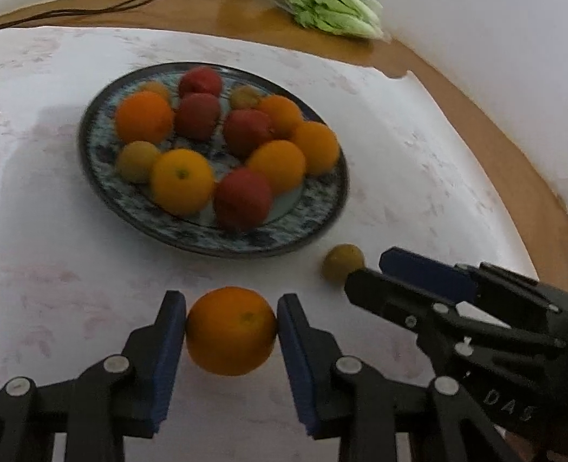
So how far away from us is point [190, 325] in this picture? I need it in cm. 11.3
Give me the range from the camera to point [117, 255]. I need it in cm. 14.9
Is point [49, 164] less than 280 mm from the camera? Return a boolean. true
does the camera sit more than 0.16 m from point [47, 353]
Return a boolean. false
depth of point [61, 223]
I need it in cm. 14.5
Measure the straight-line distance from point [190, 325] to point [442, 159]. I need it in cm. 31.9
